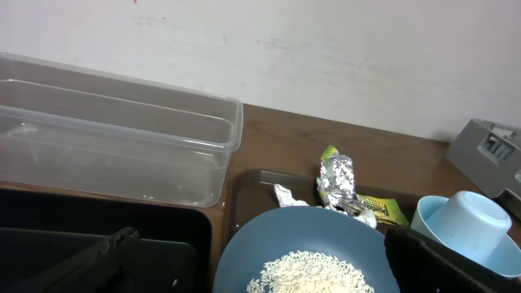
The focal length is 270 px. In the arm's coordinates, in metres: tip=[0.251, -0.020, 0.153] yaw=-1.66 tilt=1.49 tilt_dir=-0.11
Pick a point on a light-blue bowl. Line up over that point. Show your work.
Light-blue bowl: pixel (503, 261)
Going straight down, the gripper lands: below the picture
Gap right in the picture ≈ 0.320 m
Gap up in the picture ≈ 0.131 m
Picture right, in the arm's axes = (cos(yaw), sin(yaw)) = (cos(-1.66), sin(-1.66)) = (-0.089, -0.996)
Picture up, in the arm's axes = (-sin(yaw), cos(yaw)) = (0.996, -0.089)
Move = gap right * picture right + gap up * picture up = 0.320 * (-0.089, -0.996) + 0.131 * (0.996, -0.089) = (0.102, -0.330) m
Target = tip + move = (0.251, -0.020) + (0.102, -0.330) = (0.353, -0.350) m
Distance to move = sqrt(0.102^2 + (-0.330)^2) = 0.345 m
Lined up before moving (within 0.02 m)? 0.345 >= 0.02, so no
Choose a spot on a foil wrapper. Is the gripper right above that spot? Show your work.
Foil wrapper: pixel (335, 181)
Going straight down, the gripper lands: below the picture
Gap right in the picture ≈ 0.134 m
Gap up in the picture ≈ 0.224 m
Picture right, in the arm's axes = (cos(yaw), sin(yaw)) = (cos(-1.66), sin(-1.66)) = (-0.089, -0.996)
Picture up, in the arm's axes = (-sin(yaw), cos(yaw)) = (0.996, -0.089)
Move = gap right * picture right + gap up * picture up = 0.134 * (-0.089, -0.996) + 0.224 * (0.996, -0.089) = (0.211, -0.153) m
Target = tip + move = (0.251, -0.020) + (0.211, -0.153) = (0.462, -0.173) m
Distance to move = sqrt(0.211^2 + (-0.153)^2) = 0.261 m
Lined up (within 0.02 m)? 0.261 >= 0.02, so no
